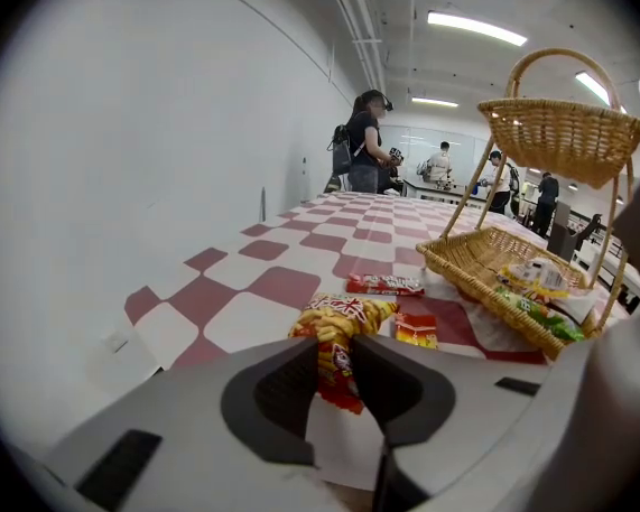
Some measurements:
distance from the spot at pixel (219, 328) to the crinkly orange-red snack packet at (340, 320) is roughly 123 mm
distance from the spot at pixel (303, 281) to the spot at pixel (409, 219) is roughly 415 mm
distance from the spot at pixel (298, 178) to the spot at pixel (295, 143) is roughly 341 mm
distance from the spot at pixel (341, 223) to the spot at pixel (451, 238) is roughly 262 mm
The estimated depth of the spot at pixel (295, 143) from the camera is 1404 mm.
